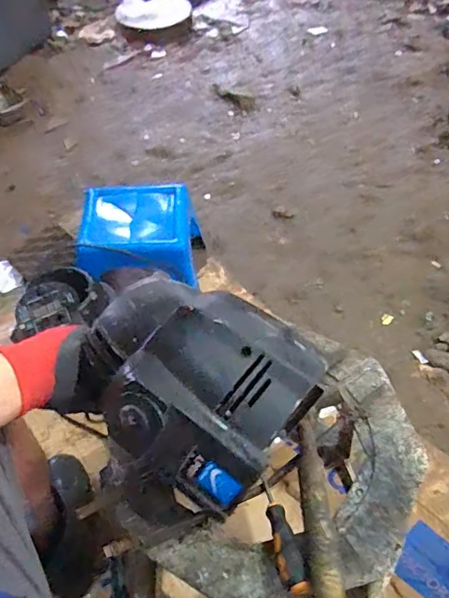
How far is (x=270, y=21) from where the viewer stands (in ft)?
6.964

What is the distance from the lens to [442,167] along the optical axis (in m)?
1.589

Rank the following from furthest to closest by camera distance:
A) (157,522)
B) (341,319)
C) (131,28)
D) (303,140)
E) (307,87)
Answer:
1. (131,28)
2. (307,87)
3. (303,140)
4. (341,319)
5. (157,522)

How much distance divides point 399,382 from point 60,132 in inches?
51.91

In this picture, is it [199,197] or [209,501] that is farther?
[199,197]

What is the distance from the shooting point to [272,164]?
1.590m

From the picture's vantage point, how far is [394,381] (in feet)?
3.608

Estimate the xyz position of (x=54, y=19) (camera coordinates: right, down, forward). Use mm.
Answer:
(-689, -1095, 2208)

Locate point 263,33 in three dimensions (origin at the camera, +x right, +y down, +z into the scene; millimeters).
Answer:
(147, -969, 2049)

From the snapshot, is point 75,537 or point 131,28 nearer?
point 75,537

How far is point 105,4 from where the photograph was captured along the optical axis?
2238 mm

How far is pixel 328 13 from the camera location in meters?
2.176

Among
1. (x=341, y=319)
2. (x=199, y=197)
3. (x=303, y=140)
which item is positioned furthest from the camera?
(x=303, y=140)

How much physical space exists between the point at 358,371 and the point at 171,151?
1126 millimetres

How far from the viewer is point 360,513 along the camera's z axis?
539 mm

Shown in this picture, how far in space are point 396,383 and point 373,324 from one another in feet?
0.583

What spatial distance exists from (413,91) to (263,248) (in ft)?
2.901

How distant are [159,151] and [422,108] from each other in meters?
0.884

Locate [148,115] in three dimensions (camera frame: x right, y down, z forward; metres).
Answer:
(-0.248, -0.575, 1.723)

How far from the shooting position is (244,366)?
0.447 metres

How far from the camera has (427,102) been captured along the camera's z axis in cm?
176.2

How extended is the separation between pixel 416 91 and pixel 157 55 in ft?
3.088

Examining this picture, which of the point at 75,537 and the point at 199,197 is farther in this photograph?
the point at 199,197
